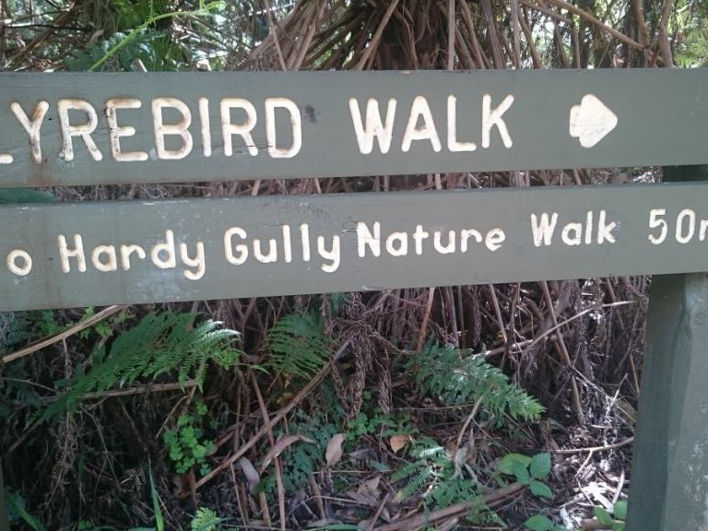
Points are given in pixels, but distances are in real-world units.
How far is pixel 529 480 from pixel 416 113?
62.9 inches

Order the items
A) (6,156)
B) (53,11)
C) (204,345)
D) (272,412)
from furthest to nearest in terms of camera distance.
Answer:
(53,11), (272,412), (204,345), (6,156)

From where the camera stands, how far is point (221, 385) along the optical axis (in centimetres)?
244

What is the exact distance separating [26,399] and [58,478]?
306 mm

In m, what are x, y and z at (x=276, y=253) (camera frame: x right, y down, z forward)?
(-0.18, -0.03, 1.38)

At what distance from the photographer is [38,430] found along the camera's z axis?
2.21 m

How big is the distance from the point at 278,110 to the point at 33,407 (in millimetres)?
1602

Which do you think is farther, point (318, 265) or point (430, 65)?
point (430, 65)

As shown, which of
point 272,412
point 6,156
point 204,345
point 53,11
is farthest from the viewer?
point 53,11

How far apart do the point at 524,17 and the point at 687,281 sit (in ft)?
4.90

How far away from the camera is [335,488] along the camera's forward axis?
2288mm

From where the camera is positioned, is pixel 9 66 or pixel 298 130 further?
pixel 9 66

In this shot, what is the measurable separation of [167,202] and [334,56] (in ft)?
5.07

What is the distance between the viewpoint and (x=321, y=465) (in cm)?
233

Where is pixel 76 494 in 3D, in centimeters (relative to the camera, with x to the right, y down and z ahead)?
(-99, 81, 216)

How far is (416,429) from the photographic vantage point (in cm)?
245

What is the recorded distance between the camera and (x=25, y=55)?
8.98 feet

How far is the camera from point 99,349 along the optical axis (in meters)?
2.19

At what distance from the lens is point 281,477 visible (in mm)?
2262

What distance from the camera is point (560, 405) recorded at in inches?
109

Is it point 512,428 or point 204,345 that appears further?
point 512,428

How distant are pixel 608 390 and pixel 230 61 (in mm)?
2300

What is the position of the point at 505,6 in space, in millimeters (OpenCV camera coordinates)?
(678, -1156, 2701)
